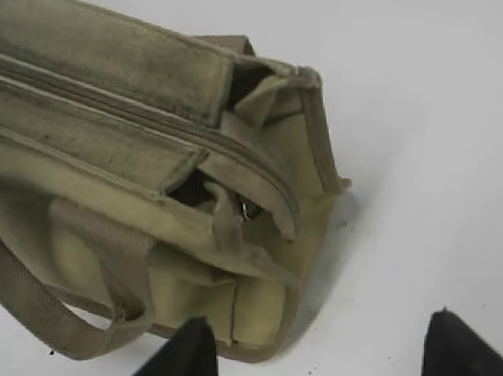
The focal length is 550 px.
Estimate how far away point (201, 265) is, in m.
0.315
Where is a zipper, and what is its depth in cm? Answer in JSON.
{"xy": [121, 107], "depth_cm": 25.7}
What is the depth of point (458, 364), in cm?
9.6
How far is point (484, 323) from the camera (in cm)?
38.4
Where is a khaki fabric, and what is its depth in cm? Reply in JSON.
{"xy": [150, 182], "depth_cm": 23.9}
